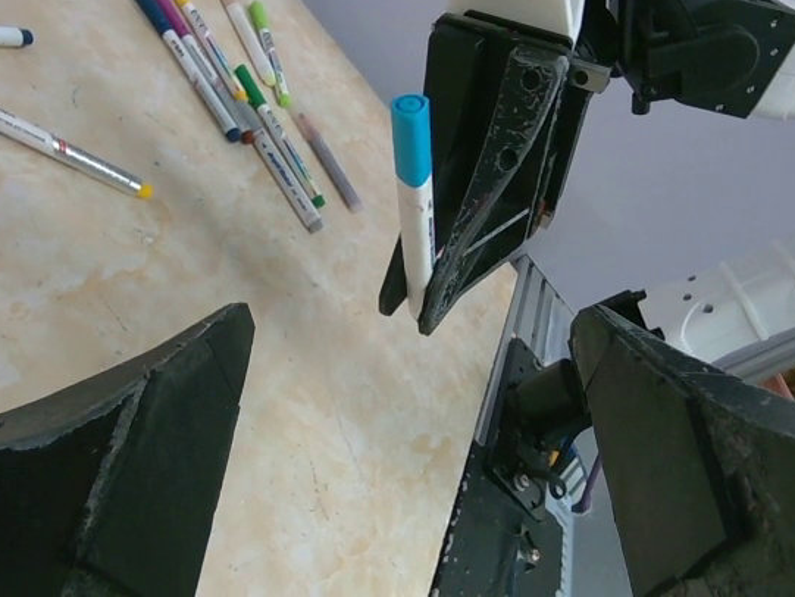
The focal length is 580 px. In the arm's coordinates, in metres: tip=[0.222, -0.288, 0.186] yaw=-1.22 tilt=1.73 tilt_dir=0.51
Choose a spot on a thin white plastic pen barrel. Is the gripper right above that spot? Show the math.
Thin white plastic pen barrel: at (412, 108)
Spot straight below the gripper: (110, 545)
Error right in the picture ≈ -0.024 m (measured in the arm's xy plane; from this camera angle, the point appears right of the landing spot)
Error up in the picture ≈ 0.060 m
Picture right, in the arm's axes = (cos(yaw), sin(yaw)) = (cos(-1.22), sin(-1.22)) = (0.344, -0.939)
Picture up, in the arm's axes = (-sin(yaw), cos(yaw)) = (0.939, 0.344)
Move = error right * picture right + error up * picture up = -0.024 * (0.344, -0.939) + 0.060 * (0.939, 0.344) = (0.048, 0.043) m
New position = tip + move = (0.222, -0.288) + (0.048, 0.043) = (0.270, -0.245) m
Length of the move = sqrt(0.048^2 + 0.043^2) = 0.064 m
Lined up (within 0.02 m)? 0.064 >= 0.02, so no
